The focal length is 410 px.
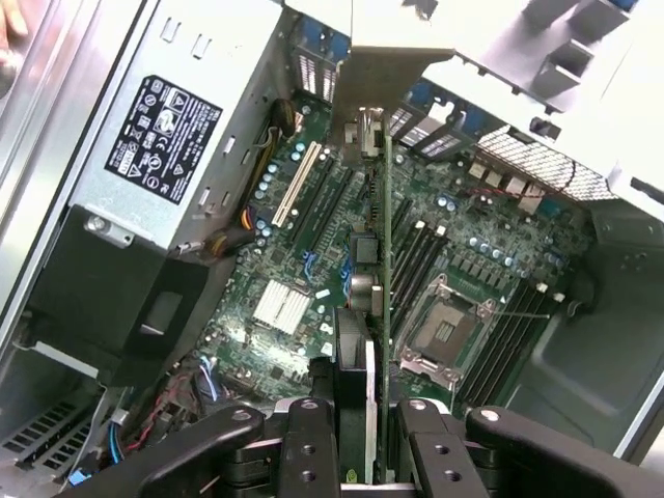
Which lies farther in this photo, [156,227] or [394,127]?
[394,127]

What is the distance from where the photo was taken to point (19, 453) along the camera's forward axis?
12.81 inches

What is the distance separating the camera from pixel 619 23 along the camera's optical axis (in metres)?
0.372

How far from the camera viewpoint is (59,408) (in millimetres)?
380

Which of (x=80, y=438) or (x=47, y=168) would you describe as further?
(x=47, y=168)

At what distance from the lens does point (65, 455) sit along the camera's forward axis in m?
0.344

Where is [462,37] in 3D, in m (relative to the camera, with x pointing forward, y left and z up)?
(0.400, -0.130, 0.214)

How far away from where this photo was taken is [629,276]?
34.4 centimetres

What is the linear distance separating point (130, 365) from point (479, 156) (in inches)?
13.09

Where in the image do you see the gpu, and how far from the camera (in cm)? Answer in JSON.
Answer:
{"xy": [375, 310], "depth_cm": 13.0}

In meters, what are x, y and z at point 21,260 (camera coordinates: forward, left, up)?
(0.413, 0.317, -0.007)

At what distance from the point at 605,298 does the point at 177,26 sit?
0.398 m

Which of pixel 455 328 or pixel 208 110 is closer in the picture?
pixel 208 110

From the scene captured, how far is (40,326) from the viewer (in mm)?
263

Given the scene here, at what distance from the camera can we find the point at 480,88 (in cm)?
24.4

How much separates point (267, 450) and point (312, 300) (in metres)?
0.305

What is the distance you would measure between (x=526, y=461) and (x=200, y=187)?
8.97 inches

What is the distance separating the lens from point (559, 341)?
0.391 meters
